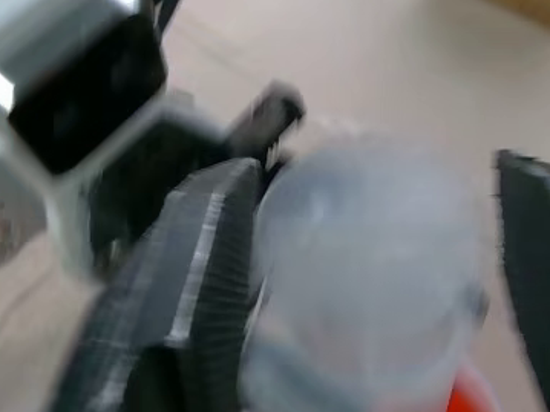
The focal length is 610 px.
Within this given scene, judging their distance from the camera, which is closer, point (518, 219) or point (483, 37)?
point (518, 219)

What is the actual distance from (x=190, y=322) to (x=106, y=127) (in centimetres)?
10.2

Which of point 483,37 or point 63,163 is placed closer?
point 63,163

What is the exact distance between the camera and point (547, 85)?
1.234 ft

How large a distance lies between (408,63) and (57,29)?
1.069 ft

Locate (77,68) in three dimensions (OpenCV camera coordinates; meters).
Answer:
(-0.045, -0.031, 0.137)

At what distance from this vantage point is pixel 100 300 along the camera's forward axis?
0.07 meters

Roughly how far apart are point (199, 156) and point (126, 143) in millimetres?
28

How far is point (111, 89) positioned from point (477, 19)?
1.139 ft

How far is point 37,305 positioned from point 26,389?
53 mm

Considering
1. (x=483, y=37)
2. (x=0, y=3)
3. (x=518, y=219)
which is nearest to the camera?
(x=518, y=219)

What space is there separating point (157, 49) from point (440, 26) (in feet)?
1.08

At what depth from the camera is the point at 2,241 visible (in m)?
0.24

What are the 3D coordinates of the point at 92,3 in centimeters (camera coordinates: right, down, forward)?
(-4.1, -4.6, 13.6)

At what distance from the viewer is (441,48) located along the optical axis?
0.42m

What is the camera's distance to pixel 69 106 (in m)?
0.14

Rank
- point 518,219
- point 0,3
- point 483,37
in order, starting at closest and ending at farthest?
point 518,219 → point 0,3 → point 483,37

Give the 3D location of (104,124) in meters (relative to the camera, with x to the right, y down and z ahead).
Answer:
(-0.043, -0.021, 0.156)

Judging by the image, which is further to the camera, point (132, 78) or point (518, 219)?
point (132, 78)

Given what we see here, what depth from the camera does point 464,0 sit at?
1.424 ft

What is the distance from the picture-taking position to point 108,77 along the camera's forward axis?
14.6 centimetres

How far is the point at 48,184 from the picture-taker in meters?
0.16

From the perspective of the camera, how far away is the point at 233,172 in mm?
99
